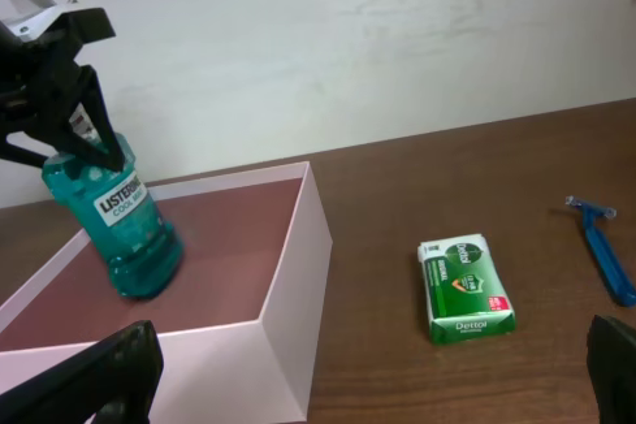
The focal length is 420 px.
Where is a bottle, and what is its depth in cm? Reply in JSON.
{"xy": [126, 228], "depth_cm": 34.5}
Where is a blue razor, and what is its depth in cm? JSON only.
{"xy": [604, 254], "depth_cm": 32.8}
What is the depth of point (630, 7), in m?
0.541
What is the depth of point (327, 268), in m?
0.387
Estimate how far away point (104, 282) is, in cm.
36.5
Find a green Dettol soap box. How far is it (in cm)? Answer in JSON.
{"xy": [467, 289], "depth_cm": 30.0}
